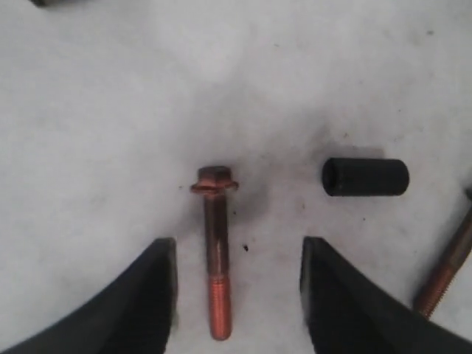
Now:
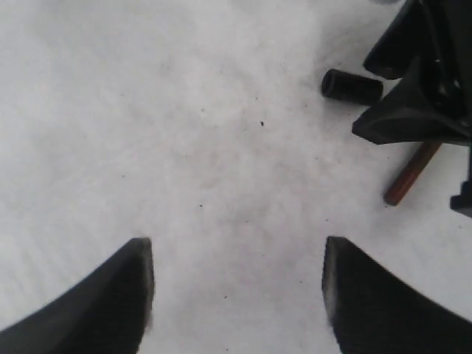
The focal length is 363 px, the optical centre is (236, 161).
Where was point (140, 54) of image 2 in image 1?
[74, 209]
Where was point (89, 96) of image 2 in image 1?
[16, 282]
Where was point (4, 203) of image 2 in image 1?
out of view
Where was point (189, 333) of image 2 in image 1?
out of view
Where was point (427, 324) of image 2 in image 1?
on the gripper
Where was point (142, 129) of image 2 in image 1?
hidden
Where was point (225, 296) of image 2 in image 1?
out of view
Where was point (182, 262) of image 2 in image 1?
out of view
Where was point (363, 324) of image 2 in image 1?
on the gripper
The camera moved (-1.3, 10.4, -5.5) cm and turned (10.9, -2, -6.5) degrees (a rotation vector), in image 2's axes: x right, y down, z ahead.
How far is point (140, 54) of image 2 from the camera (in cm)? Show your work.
Same point in image 1: (74, 209)
Lens distortion: small
Corrected for the turn = (74, 209) rotated by (-10.9, 2, 6.5) degrees = (75, 262)
Shift in y = 262 − 54 = 208 px
Pixels from centre = 262 − 161 = 101 px
Depth = (focal length × move down − pixels from centre × move ahead) ÷ shift = (363 × 10.4 − 101 × (-5.5)) ÷ 208 = (3775.2 − (-555.5)) ÷ 208 = 4330.7 ÷ 208 = 20.8 cm
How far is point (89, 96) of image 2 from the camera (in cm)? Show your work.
Same point in image 1: (16, 282)
Lens distortion: small
Corrected for the turn = (16, 282) rotated by (-10.9, 2, 6.5) degrees = (0, 333)
Shift in y = 333 − 96 = 237 px
Pixels from centre = 333 − 161 = 172 px
Depth = (focal length × move down − pixels from centre × move ahead) ÷ shift = (363 × 10.4 − 172 × (-5.5)) ÷ 237 = (3775.2 − (-946)) ÷ 237 = 4721.2 ÷ 237 = 19.9 cm
